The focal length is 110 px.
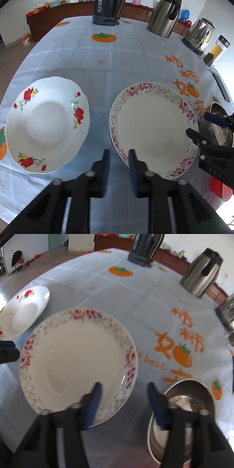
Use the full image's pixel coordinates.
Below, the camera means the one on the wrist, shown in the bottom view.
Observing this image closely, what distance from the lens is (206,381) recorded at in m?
0.186

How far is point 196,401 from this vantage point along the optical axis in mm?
125

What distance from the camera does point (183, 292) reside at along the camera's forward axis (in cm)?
33.6

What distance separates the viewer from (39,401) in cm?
11.4

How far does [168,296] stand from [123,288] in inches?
5.62

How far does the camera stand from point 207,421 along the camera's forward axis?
0.046 meters

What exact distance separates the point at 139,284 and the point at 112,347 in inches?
9.79

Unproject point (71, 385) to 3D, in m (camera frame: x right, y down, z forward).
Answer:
(-0.069, 0.050, 0.148)

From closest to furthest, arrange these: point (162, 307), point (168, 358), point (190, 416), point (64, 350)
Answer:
point (190, 416) → point (64, 350) → point (168, 358) → point (162, 307)

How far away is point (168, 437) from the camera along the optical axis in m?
0.044

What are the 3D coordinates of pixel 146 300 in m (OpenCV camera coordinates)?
(0.076, -0.134, 0.260)

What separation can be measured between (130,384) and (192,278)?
0.499 meters

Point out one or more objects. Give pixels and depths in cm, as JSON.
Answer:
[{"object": "stainless steel bowl", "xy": [186, 405], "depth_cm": 13.0}]

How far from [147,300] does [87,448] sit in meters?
0.340

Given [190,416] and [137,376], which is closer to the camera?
[190,416]

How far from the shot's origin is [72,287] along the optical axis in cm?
24.9

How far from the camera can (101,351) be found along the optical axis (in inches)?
6.43

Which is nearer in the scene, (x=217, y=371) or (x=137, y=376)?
(x=137, y=376)
